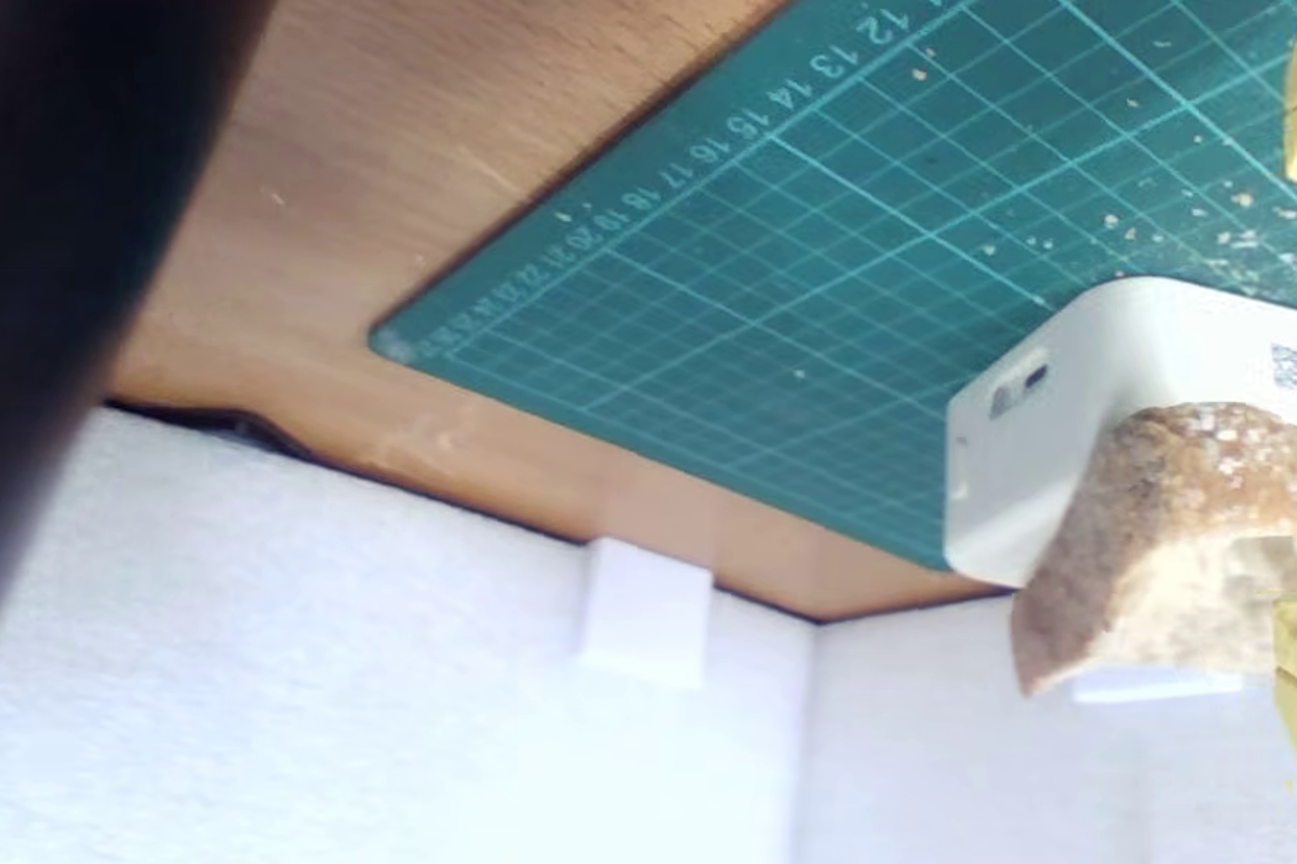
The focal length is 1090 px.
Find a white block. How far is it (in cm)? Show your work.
Location: (649, 592)
Endpoints: (639, 677), (652, 552)
Apparent size = sqrt((652 - 639)**2 + (677 - 552)**2) = 126 px
Physical size ~ 6.4 cm
Distance = focal length * physical size / apparent size = 1090 * 6.4 / 126 = 55.4 cm
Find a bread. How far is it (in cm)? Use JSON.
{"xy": [1221, 519], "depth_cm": 23.3}
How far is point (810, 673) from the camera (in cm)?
64.4
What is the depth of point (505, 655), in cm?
53.1
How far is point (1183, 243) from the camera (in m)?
0.288
